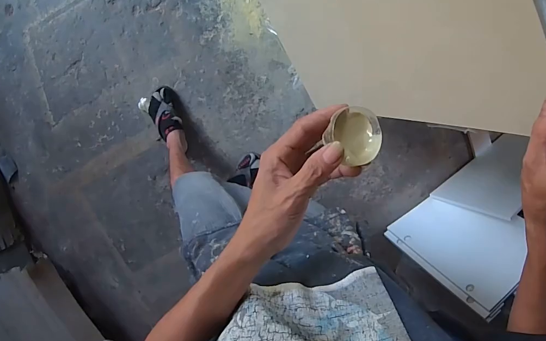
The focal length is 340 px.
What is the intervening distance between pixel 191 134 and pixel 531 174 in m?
1.160

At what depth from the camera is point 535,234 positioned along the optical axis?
0.256 meters

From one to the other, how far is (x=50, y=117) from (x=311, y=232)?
3.831ft

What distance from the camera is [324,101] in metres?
1.353

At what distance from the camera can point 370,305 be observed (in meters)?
0.341

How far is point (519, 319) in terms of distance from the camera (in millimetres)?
295

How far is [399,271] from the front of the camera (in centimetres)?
156.2

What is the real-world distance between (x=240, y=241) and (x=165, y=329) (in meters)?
0.143

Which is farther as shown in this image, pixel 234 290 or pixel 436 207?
pixel 436 207

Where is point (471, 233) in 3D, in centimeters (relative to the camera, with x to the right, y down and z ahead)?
(83.7, 29.2, 123.6)

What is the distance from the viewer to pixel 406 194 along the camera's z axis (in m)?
1.529

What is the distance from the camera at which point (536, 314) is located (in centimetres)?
27.1

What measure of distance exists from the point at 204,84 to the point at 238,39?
0.722 ft

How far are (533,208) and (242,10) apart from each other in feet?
4.013

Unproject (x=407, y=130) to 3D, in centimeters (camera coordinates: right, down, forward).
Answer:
(61.9, -18.3, 145.0)

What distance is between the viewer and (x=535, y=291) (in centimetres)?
26.7

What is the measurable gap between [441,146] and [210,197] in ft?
4.010

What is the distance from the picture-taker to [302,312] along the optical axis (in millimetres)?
344

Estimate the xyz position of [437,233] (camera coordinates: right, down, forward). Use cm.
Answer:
(71.6, 29.4, 133.9)
